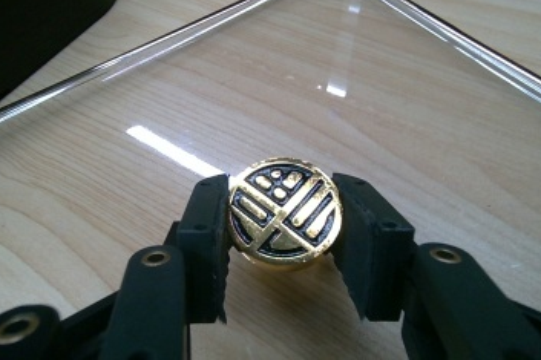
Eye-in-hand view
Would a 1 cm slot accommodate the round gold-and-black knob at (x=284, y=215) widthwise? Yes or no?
No
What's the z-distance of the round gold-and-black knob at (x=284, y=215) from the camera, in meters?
0.080
